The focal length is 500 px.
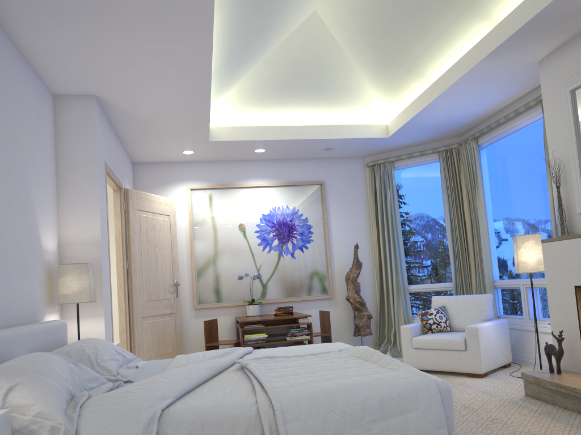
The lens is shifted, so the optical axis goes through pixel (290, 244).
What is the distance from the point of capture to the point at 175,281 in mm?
5684

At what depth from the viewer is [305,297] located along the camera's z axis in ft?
20.2

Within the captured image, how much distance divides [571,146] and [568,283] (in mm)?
970

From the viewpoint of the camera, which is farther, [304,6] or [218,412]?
[304,6]

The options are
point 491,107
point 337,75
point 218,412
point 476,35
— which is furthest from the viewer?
point 337,75

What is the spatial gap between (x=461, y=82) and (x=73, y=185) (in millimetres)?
3214

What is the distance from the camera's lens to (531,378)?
354 cm

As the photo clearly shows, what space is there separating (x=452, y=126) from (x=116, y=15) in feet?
12.3

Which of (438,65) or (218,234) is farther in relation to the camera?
(218,234)

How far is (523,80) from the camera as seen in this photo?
421cm

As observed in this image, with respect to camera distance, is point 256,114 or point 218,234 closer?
point 256,114

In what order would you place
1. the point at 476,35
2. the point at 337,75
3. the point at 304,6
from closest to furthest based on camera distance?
the point at 476,35 < the point at 304,6 < the point at 337,75

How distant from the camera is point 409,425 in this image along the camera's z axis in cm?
189

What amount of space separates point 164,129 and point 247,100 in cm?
97

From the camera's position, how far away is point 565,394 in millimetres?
3240

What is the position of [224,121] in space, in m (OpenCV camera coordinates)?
(-0.71, -1.33, 5.42)

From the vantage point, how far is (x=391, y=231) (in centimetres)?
615

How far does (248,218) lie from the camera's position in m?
6.12

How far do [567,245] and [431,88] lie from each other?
188cm

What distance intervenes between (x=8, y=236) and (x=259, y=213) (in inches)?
141

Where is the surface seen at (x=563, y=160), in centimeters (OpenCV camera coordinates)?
(199, -62, 367)

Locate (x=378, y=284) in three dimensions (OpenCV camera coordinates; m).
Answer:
(1.09, 0.50, 6.23)

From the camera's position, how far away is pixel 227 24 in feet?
12.1
